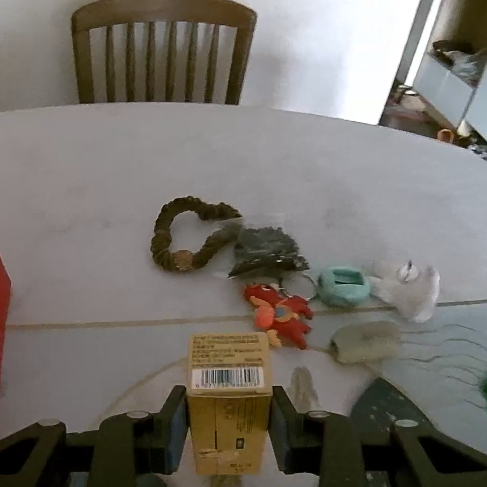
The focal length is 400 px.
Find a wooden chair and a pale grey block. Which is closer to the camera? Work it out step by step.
Wooden chair: pixel (164, 10), depth: about 77.3 cm
Pale grey block: pixel (364, 350), depth: about 24.5 cm
Comparison: 24.5 < 77.3
Closer: pale grey block
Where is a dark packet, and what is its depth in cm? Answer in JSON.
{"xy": [267, 253], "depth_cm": 26.4}
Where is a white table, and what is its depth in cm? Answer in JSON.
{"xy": [70, 167], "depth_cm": 33.8}
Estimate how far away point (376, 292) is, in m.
0.275
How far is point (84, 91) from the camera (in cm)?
87.3
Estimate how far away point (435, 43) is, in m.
2.177
